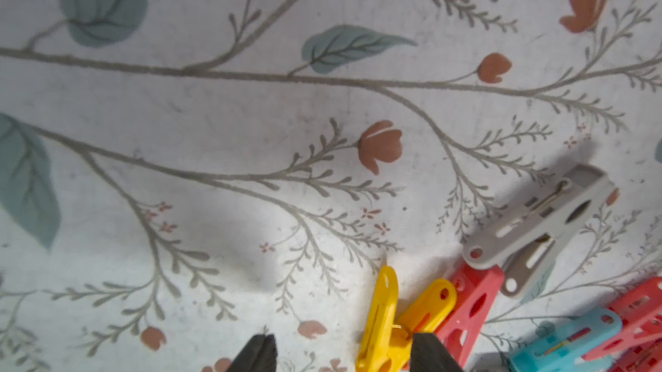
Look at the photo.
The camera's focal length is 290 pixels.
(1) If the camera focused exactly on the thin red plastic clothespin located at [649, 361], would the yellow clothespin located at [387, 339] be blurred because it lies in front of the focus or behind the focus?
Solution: in front of the focus
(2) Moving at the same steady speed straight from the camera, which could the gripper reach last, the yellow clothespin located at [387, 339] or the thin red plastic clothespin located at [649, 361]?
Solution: the thin red plastic clothespin
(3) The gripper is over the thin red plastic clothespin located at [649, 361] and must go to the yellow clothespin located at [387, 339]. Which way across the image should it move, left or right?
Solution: left
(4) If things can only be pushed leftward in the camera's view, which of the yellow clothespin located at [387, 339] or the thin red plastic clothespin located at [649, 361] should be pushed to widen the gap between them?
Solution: the yellow clothespin
